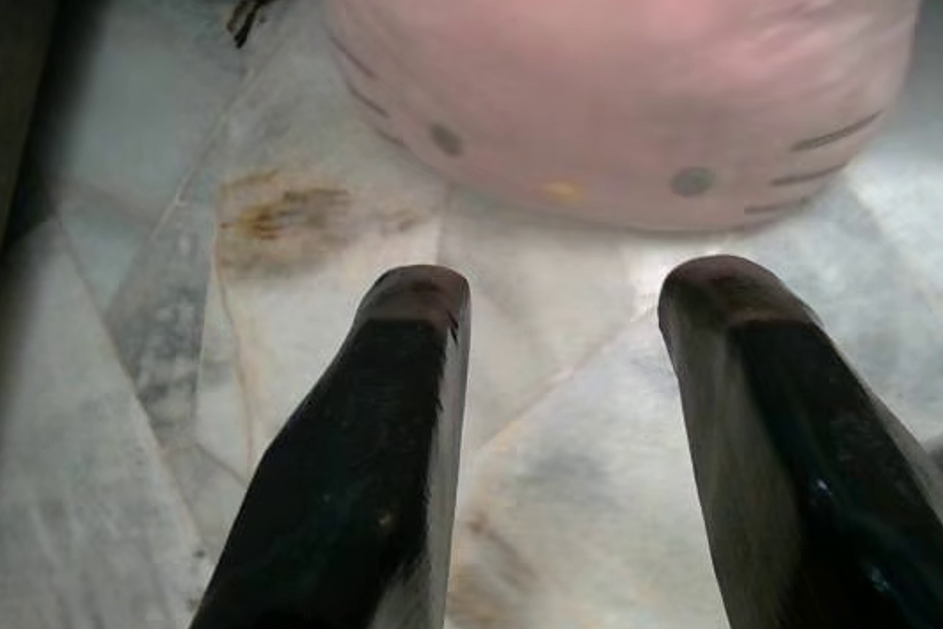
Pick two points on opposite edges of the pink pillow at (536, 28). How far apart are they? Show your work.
Real size ≈ 38.6 cm
Edge pixels: (331, 28), (913, 28)
Size in the image = 913 - 331 = 582 px
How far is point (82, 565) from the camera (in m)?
0.736
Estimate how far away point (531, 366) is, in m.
0.666
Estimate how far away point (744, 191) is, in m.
0.545
